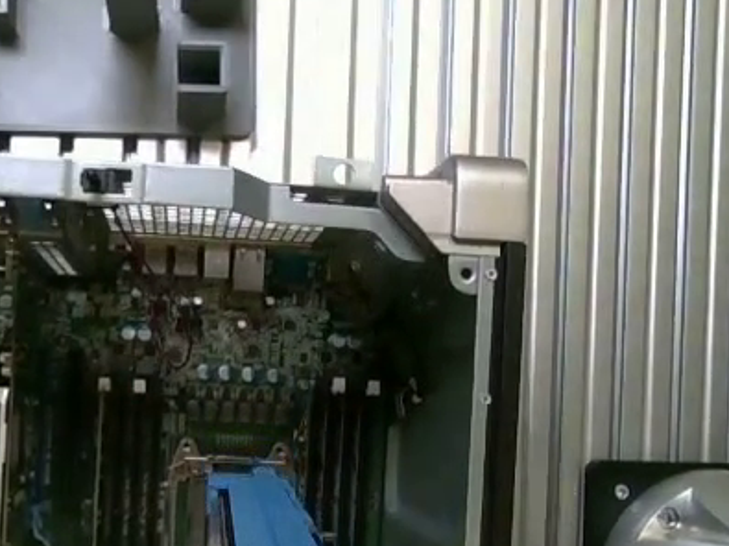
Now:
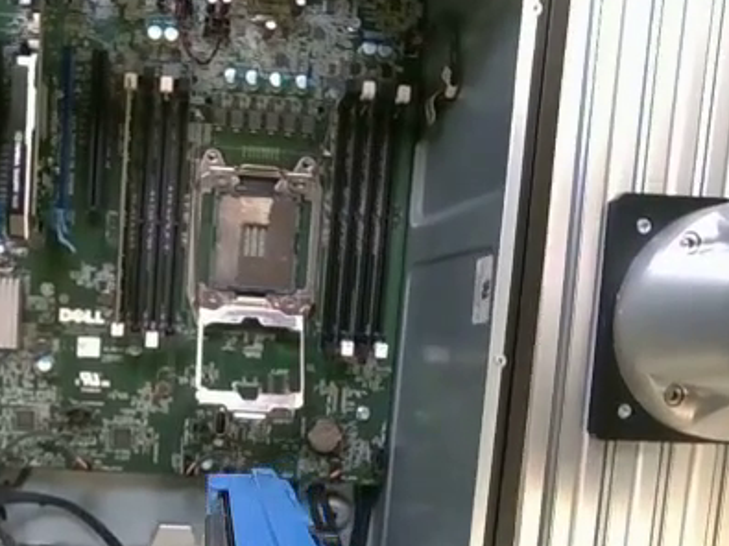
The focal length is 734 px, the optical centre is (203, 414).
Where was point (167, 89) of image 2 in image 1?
[140, 391]
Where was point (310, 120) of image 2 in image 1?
[283, 408]
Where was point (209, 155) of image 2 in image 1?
[183, 445]
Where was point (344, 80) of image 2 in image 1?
[315, 369]
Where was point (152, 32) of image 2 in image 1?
[126, 333]
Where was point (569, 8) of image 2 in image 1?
[519, 395]
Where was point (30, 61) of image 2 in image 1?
[2, 396]
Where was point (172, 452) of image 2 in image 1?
out of view
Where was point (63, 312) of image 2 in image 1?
out of view
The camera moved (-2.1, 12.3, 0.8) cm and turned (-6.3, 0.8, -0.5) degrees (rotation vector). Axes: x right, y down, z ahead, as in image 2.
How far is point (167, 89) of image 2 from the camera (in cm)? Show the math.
Same point in image 1: (140, 391)
Lens distortion: small
With the camera's turn undone = (140, 391) rotated by (6.3, -0.8, 0.5) degrees = (130, 309)
Disparity in y = 309 - 89 = 220 px
Pixels from centre = 309 - 414 = -105 px
Depth = (focal length · move down - pixels from centre · move ahead) / disparity = (734 · 12.3 - (-105) · 0.8) / 220 = (9028.2 - (-84)) / 220 = 9112.2 / 220 = 41.4 cm
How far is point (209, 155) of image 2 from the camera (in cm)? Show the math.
Same point in image 1: (183, 445)
Lens distortion: small
With the camera's turn undone = (183, 445) rotated by (6.3, -0.8, 0.5) degrees = (173, 364)
Disparity in y = 364 - 155 = 209 px
Pixels from centre = 364 - 414 = -50 px
Depth = (focal length · move down - pixels from centre · move ahead) / disparity = (734 · 12.3 - (-50) · 0.8) / 209 = (9028.2 - (-40)) / 209 = 9068.2 / 209 = 43.4 cm
